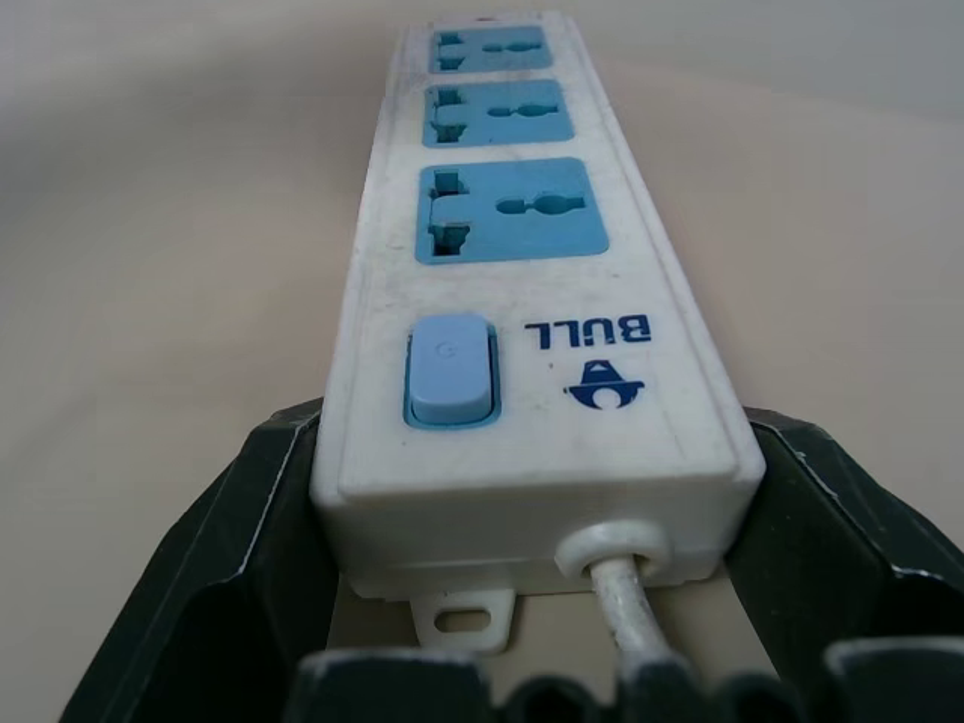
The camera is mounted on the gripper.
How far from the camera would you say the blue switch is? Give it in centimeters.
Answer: 7.6
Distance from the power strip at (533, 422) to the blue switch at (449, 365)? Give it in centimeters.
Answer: 1.3
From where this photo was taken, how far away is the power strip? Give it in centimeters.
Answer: 7.3
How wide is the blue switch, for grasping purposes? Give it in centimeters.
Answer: 1.1
